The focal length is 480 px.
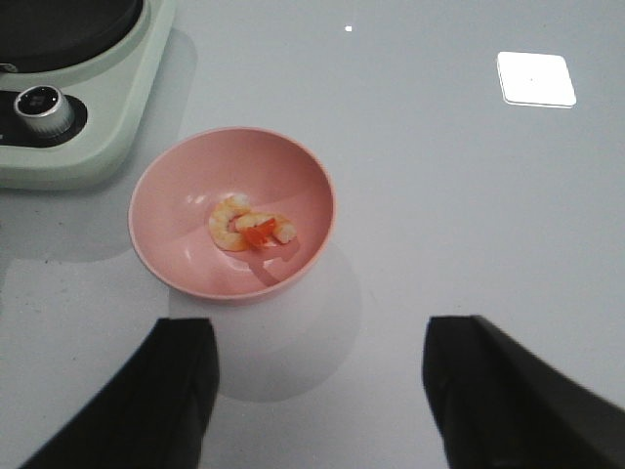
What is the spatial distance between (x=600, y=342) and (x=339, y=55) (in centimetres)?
33.6

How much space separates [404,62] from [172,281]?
1.045 ft

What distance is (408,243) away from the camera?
370 mm

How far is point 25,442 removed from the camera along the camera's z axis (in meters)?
0.292

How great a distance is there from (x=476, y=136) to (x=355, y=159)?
11.2cm

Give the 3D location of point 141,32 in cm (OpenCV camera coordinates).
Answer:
(-13.8, -15.6, 39.8)

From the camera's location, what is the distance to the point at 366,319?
33.8 centimetres

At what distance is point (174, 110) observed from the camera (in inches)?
17.18

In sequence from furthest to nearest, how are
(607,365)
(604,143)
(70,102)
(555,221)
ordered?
(604,143) → (555,221) → (70,102) → (607,365)

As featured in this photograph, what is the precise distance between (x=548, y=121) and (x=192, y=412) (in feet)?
1.453

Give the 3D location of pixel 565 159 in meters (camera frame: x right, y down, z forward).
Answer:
(0.221, -0.054, 0.417)

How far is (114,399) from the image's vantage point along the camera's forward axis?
83mm

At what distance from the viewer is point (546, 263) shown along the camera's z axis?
0.364 metres

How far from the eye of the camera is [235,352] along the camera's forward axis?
12.74 inches

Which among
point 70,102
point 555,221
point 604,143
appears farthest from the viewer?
point 604,143

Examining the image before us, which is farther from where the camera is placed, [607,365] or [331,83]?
[331,83]

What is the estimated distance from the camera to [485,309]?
0.344 m

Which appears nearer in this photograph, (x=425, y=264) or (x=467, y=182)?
(x=425, y=264)

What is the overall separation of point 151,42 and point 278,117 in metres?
0.121

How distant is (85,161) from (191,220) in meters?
0.081

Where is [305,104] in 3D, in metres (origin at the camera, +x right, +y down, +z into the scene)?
(-0.004, -0.110, 0.445)

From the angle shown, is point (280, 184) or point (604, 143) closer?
point (280, 184)

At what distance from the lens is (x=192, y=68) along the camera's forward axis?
1.527 feet
